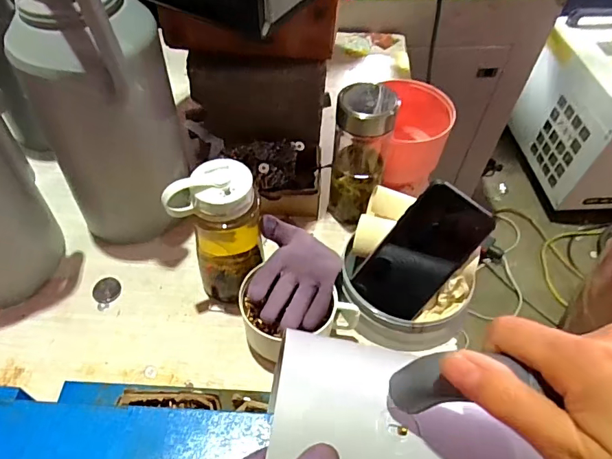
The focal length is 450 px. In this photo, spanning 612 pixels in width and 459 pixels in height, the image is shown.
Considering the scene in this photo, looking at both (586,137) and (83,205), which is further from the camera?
(586,137)

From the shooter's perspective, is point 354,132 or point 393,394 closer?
point 393,394

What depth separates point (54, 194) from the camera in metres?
0.698

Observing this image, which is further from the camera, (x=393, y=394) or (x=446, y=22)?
(x=446, y=22)

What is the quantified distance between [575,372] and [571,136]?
4.938 feet

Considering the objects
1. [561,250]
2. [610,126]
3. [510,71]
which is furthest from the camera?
[561,250]

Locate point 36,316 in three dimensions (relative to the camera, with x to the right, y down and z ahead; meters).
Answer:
(-0.351, 0.113, 0.561)

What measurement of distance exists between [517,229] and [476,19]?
2.564 ft

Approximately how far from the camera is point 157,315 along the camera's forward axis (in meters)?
0.570

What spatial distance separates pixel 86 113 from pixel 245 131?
0.260m

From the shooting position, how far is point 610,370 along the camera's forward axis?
192mm

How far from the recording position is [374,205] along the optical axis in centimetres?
58.7

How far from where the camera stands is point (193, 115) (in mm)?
689

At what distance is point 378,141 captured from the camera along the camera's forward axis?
1.908 ft

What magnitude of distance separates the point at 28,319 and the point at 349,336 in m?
0.413

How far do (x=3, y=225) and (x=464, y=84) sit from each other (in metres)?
1.022

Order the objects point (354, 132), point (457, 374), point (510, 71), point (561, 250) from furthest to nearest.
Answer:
point (561, 250)
point (510, 71)
point (354, 132)
point (457, 374)

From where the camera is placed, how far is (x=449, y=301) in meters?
0.544

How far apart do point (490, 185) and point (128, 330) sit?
4.993 ft

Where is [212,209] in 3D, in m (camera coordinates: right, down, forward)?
(-0.096, -0.021, 0.455)

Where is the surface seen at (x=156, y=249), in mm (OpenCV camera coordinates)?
(-216, 28, 635)

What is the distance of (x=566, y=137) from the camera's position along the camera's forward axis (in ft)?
4.927

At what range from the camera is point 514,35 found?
106.5 centimetres
